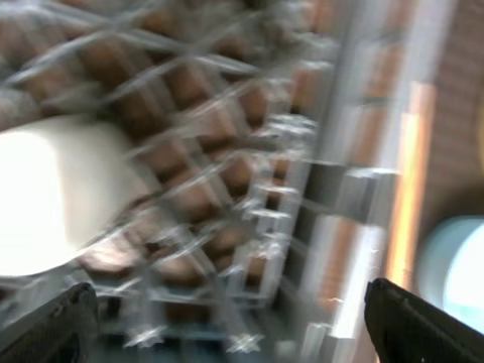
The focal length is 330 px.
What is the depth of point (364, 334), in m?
0.304
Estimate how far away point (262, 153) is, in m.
0.246
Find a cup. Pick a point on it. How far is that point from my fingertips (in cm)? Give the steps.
Where the fingertips would meet: pixel (225, 298), depth ≈ 9.5 cm
Cup: pixel (23, 202), depth ≈ 12.5 cm
Forward = object depth − fingertip depth = 12.5 − 9.5 = 3.0 cm
Right of the fingertips ≈ -7.7 cm
Down from the fingertips ≈ -2.6 cm
Distance = √(forward² + right² + down²) = √(3.0² + (-7.7)² + (-2.6)²) = 8.7 cm
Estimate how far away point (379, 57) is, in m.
0.194
